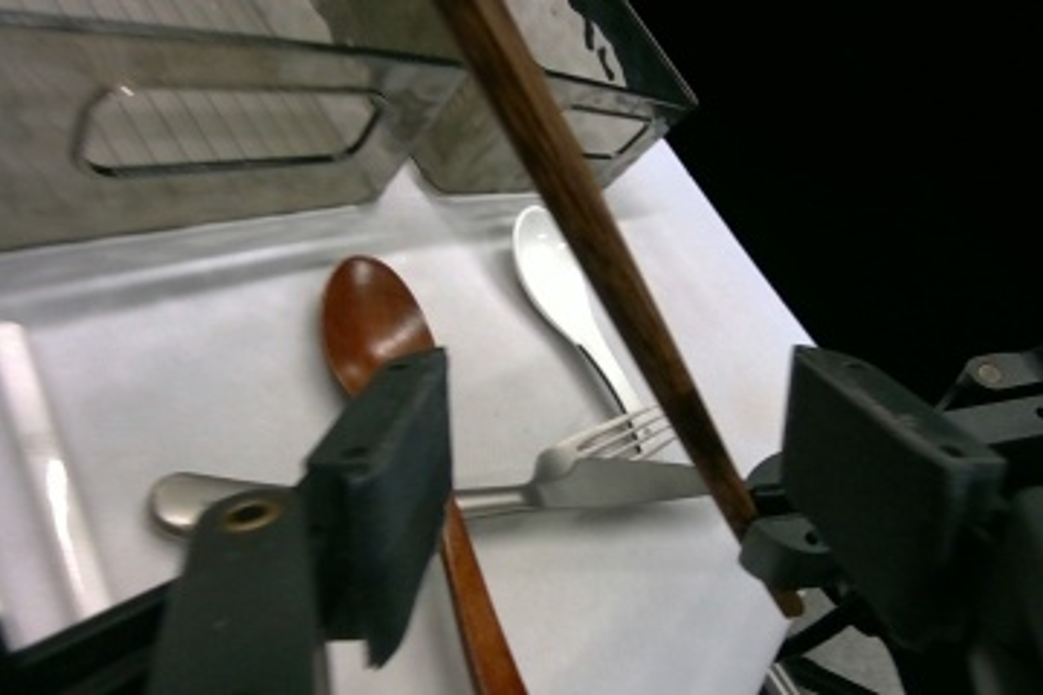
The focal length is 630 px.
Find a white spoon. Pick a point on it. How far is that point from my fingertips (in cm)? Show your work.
Where the fingertips would meet: pixel (620, 389), depth ≈ 11.4 cm
White spoon: pixel (549, 270), depth ≈ 29.2 cm
Forward = object depth - fingertip depth = 29.2 - 11.4 = 17.8 cm
Right of the fingertips ≈ -1.8 cm
Down from the fingertips ≈ -4.3 cm
Total distance = √(forward² + right² + down²) = √(17.8² + (-1.8)² + (-4.3)²) = 18.4 cm
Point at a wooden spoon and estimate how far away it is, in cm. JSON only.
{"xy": [375, 322], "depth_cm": 20.7}
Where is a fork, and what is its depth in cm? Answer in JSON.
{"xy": [595, 470], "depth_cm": 24.1}
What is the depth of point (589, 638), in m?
0.220
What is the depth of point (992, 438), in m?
0.136
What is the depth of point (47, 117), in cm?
13.3
